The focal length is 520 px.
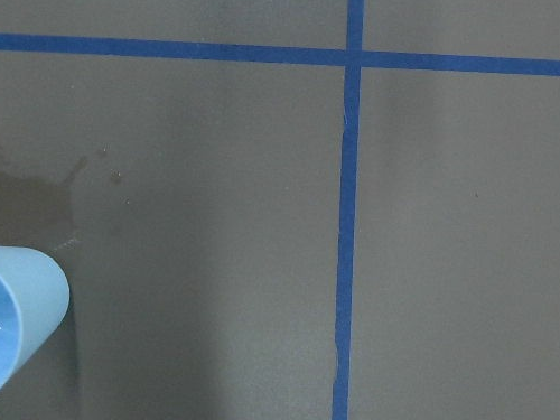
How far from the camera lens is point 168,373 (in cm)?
32.9

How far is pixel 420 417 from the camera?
1.092 feet

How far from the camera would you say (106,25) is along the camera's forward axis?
0.314 m

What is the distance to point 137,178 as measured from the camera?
0.321 metres

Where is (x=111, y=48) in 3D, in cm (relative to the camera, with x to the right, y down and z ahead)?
(-10.1, -9.7, 31.5)

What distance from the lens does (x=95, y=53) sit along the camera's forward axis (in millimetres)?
316

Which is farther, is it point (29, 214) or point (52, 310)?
point (29, 214)

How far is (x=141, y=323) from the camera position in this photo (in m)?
0.327

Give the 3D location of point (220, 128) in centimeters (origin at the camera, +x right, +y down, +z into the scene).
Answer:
(-3.7, -5.0, 31.9)

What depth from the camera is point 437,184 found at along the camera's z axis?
0.323 m

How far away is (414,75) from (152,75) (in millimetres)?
161

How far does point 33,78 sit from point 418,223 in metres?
0.251

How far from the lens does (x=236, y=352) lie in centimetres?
32.8

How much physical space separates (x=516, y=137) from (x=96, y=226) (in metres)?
0.269

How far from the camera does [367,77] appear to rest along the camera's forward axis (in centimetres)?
31.8

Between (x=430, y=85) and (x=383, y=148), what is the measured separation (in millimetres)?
49

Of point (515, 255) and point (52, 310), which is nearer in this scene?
point (52, 310)

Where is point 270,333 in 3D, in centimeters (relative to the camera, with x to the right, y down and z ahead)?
(-0.6, 7.8, 32.8)

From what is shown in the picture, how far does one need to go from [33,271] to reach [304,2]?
219mm

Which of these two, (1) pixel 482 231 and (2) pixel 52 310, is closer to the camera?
(2) pixel 52 310

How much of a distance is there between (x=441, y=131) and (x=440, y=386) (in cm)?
16.5
